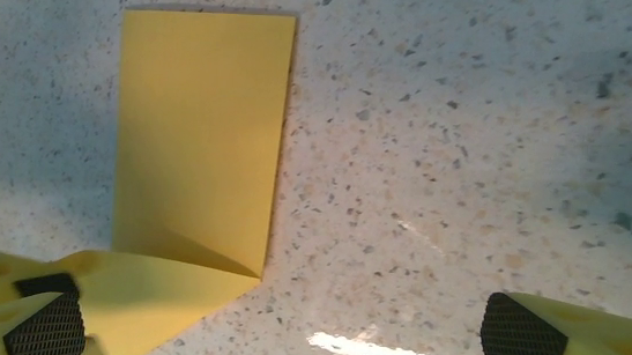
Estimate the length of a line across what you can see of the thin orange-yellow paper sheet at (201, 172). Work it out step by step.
True span ≈ 12.5 cm
Opposite edges: (195, 321), (209, 12)
Span in the image = √((209 - 195)² + (321 - 12)²) = 309 px
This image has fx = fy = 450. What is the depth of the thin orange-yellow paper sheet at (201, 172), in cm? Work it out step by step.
Depth = focal length · true span / span in the image = 450 · 12.5 / 309 = 18.2 cm
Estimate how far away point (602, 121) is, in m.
0.107
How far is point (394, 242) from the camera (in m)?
0.141
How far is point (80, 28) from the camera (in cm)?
23.3
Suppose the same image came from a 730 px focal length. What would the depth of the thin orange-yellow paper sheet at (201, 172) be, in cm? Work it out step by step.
Depth = focal length · true span / span in the image = 730 · 12.5 / 309 = 29.5 cm
